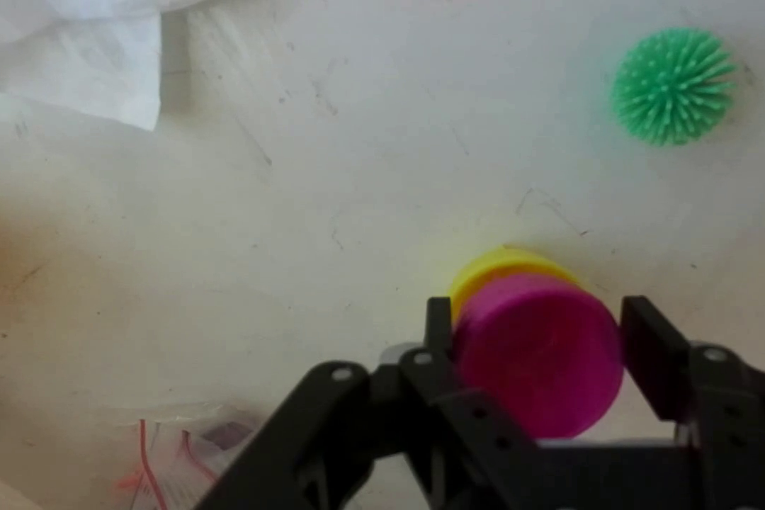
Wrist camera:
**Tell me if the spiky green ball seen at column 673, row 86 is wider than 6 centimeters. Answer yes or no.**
No.

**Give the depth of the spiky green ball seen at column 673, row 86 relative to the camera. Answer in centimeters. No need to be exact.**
17

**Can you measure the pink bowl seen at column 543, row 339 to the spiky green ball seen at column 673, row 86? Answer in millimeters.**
95

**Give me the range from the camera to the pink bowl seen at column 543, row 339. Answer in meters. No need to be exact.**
0.18

